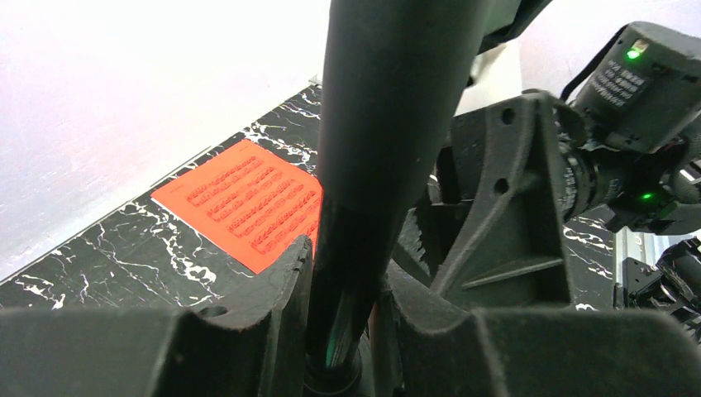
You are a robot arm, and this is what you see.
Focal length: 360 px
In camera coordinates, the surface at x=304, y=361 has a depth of 117 mm.
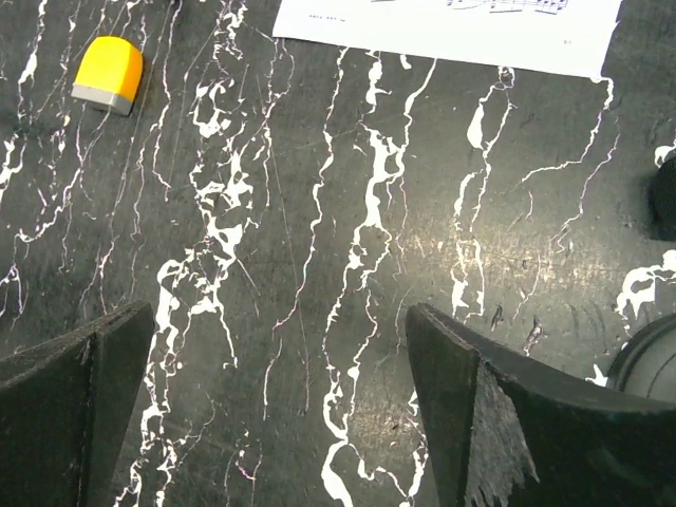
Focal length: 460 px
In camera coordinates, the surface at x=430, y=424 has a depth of 125 mm.
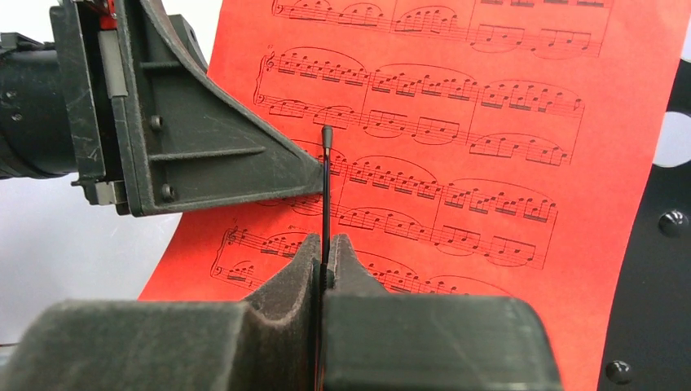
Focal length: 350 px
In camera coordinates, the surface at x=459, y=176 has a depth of 155 mm.
